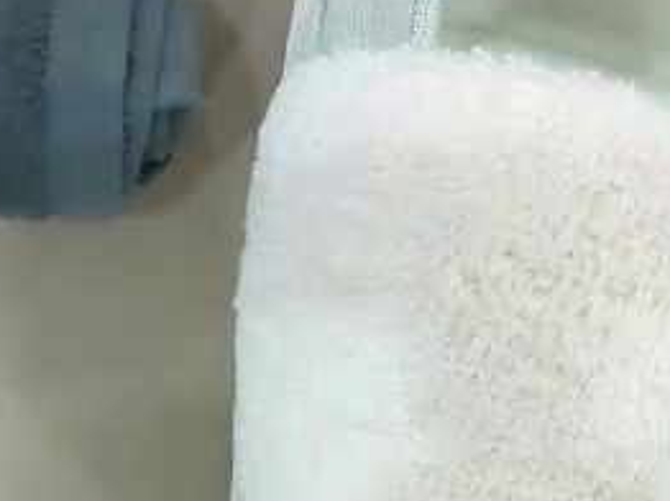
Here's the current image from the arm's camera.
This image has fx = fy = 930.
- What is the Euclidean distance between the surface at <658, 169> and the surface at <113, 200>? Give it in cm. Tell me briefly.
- Estimated: 19.7 centimetres.
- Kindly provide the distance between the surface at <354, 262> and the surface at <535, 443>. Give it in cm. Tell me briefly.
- ~2.7 centimetres
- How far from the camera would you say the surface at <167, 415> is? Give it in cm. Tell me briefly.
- Around 33.9 centimetres.
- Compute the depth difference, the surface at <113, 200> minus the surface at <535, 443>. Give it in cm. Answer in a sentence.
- The surface at <113, 200> sits 17.1 centimetres further back.
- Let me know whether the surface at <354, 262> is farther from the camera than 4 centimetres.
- yes
